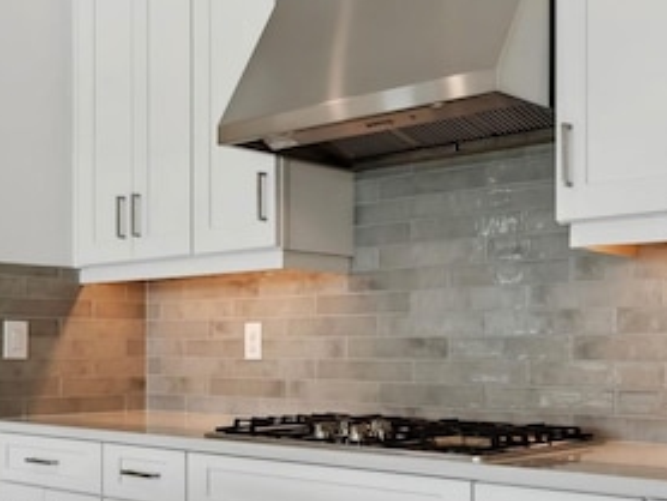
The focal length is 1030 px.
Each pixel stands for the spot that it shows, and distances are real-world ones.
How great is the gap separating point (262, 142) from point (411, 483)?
1.14 m

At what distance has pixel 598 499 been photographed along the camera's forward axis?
1.84m

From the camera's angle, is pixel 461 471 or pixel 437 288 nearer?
pixel 461 471

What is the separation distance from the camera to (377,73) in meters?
2.51

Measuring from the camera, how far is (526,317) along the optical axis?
275 centimetres

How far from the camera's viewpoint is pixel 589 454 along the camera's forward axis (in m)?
2.22

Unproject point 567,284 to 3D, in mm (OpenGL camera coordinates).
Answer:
(613, -88, -2658)

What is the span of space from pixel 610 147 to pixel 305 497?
1052mm

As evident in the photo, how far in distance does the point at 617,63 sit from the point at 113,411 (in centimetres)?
241

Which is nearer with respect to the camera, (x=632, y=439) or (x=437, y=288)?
(x=632, y=439)

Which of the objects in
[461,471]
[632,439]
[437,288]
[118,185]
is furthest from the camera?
[118,185]

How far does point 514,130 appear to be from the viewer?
2690 mm

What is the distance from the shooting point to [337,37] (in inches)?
106

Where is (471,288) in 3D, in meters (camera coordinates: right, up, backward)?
(0.39, -0.11, -2.89)

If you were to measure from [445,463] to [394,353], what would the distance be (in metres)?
1.01

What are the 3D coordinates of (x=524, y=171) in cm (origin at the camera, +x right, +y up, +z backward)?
(52, 21, -279)

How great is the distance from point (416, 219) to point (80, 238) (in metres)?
1.33

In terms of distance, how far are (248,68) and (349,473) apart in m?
1.20

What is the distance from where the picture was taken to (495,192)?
2.86 meters

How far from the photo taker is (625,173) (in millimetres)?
2165

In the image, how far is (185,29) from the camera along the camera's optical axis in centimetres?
337

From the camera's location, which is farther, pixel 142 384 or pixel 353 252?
pixel 142 384

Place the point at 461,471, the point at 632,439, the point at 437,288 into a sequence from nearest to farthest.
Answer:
the point at 461,471, the point at 632,439, the point at 437,288
